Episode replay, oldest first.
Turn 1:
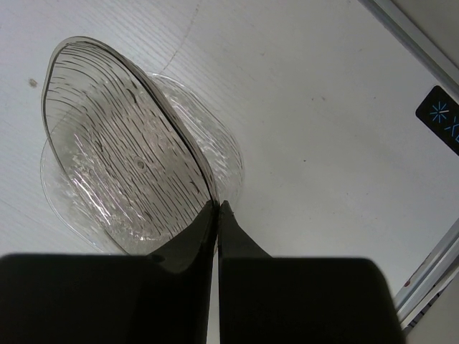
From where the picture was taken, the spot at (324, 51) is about 23.8 cm away.
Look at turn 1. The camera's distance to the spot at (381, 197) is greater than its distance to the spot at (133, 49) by 4.9 cm.
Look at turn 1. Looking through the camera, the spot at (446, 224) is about 28.4 cm away.
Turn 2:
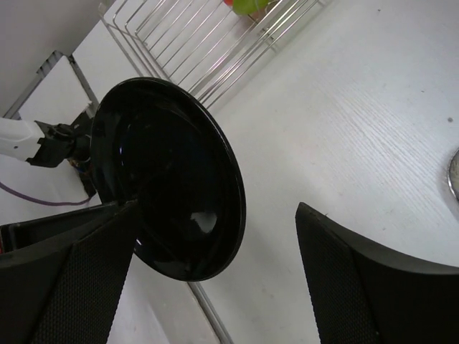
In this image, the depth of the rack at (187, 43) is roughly 59.5 cm.
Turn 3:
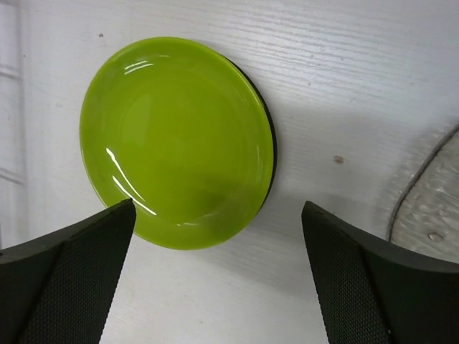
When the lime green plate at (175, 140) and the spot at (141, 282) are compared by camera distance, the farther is the spot at (141, 282).
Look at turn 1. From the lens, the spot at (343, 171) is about 26.0 cm away.
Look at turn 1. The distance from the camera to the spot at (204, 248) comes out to 8.6 cm.
